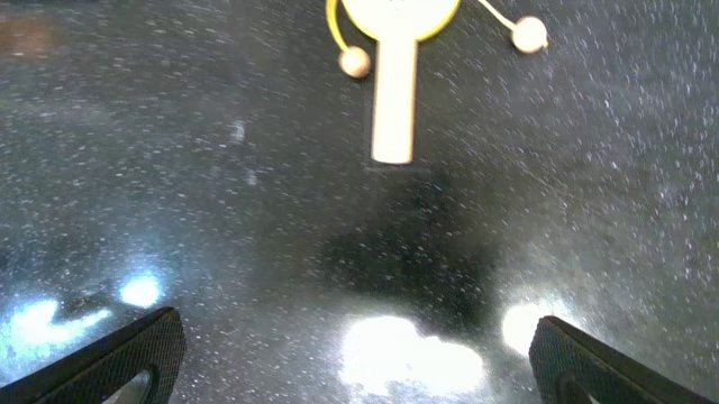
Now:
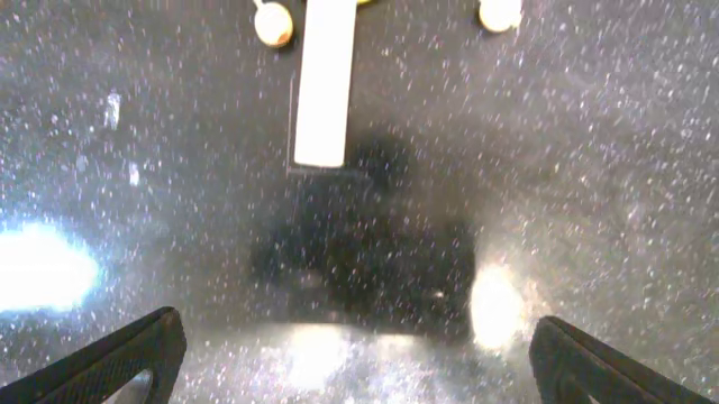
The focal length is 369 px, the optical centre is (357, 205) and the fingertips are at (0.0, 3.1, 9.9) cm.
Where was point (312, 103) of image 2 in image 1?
[384, 115]
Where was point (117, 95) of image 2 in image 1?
[241, 121]
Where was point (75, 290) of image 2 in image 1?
[208, 267]
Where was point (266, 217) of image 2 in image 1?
[350, 206]
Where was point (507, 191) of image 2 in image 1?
[546, 178]
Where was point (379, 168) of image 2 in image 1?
[438, 164]
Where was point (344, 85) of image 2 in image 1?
[408, 100]
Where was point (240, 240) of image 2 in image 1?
[330, 225]
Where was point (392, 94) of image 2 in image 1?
[446, 106]
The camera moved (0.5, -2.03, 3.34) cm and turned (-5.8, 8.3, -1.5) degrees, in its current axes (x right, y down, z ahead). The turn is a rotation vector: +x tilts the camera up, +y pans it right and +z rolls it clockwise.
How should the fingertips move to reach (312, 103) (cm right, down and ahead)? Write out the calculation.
Same point in image 1: (384, 115)
Lens distortion: small
With the camera's turn undone = (384, 115) rotated by (5.8, -8.3, 1.5) degrees = (333, 74)
Shift in y = 74 - 103 = -29 px
Pixels from centre = 74 - 205 = -131 px
Depth = (focal length · move down - pixels from centre · move ahead) / shift = (369 · (-2.03) - (-131) · 3.34) / (-29) = (-749.07 - (-437.54)) / (-29) = -311.53 / (-29) = 10.7 cm
Right of the camera = (x - centre x) · depth / focal length = (312 - 357) · 10.7 / 369 = -1.3 cm
Down from the camera = (y - centre y) · depth / focal length = (103 - 205) · 10.7 / 369 = -3.0 cm
From the fingertips = (right, down, depth) - fingertips = (-1.3, -3.0, 10.7) - (0.0, 3.1, 9.9) = (-1.3, -6.1, 0.8) cm
Would closing now pinch that exact spot? no
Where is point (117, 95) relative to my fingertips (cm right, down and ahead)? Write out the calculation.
Same point in image 1: (241, 121)
Lens distortion: small
With the camera's turn undone = (241, 121) rotated by (5.8, -8.3, 1.5) degrees = (177, 70)
Shift in x = 177 - 117 = 60 px
Pixels from centre = 177 - 357 = -180 px
Depth = (focal length · move right - pixels from centre · move ahead) / shift = (369 · 0.5 - (-180) · 3.34) / 60 = (184.5 - (-601.2)) / 60 = 785.7 / 60 = 13.1 cm
Right of the camera = (x - centre x) · depth / focal length = (117 - 357) · 13.1 / 369 = -8.5 cm
Down from the camera = (y - centre y) · depth / focal length = (95 - 205) · 13.1 / 369 = -3.9 cm
From the fingertips = (right, down, depth) - fingertips = (-8.5, -3.9, 13.1) - (0.0, 3.1, 9.9) = (-8.5, -7.0, 3.2) cm
Would closing now pinch that exact spot? no
